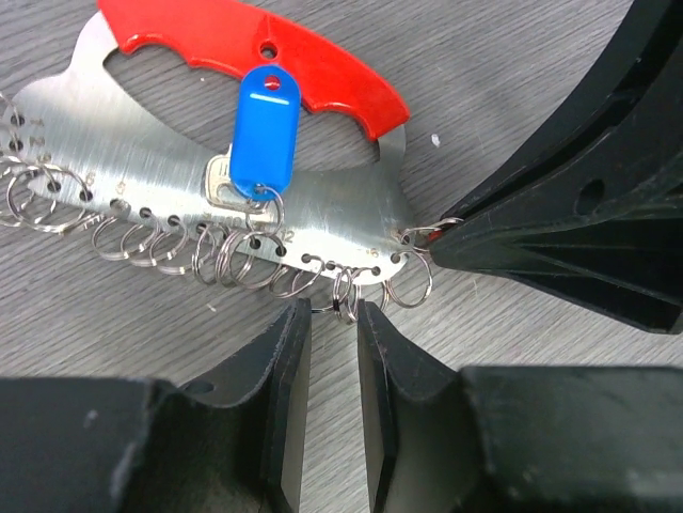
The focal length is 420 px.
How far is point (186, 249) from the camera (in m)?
0.154
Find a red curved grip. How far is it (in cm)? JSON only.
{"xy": [224, 36], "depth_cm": 15.2}
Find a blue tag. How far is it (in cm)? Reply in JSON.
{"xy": [267, 123], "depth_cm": 15.0}
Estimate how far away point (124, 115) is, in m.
0.149
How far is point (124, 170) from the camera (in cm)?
14.9
